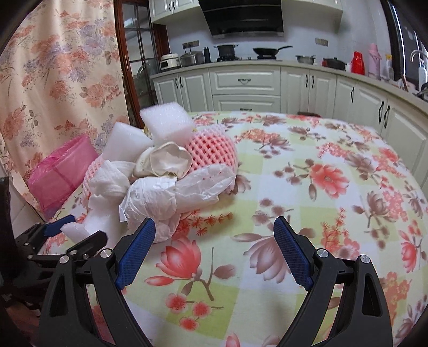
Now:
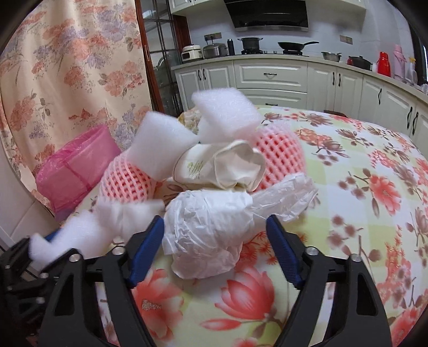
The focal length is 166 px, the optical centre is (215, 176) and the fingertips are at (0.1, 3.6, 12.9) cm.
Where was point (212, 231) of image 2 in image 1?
[143, 203]
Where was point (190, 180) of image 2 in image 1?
[140, 172]
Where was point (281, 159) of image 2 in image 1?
[207, 154]
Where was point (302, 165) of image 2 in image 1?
[229, 158]
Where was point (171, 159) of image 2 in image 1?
[130, 159]
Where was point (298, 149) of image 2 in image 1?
[225, 145]
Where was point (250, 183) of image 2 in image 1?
[178, 172]
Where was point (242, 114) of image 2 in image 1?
[176, 122]
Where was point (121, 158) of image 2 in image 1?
[95, 161]
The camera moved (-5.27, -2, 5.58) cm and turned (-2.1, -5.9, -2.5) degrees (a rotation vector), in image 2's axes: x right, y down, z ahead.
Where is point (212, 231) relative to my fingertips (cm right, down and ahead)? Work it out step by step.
Same point in image 1: (143, 203)
Lens distortion: too large to triangulate
Estimated depth ~ 10.1 cm
Right of the camera ~ -0.1 cm
Down from the camera ~ 3.5 cm
From the fingertips = (right, down, depth) - fingertips = (-0.1, 3.5, 10.1) - (0.1, 3.6, 12.9) = (-0.2, -0.1, -2.8) cm
Is that point where the fingertips would close? maybe
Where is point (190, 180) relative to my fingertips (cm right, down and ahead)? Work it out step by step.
Same point in image 1: (140, 172)
Lens distortion: too large to triangulate
Estimated depth ~ 14.8 cm
Right of the camera = (x - centre x) * depth / focal length = (190 - 215) * 14.8 / 166 = -2.2 cm
Down from the camera = (y - centre y) * depth / focal length = (180 - 176) * 14.8 / 166 = 0.4 cm
From the fingertips = (right, down, depth) - fingertips = (-2.2, 0.4, 14.8) - (0.1, 3.6, 12.9) = (-2.3, -3.2, 1.9) cm
Is that point where the fingertips would close? no
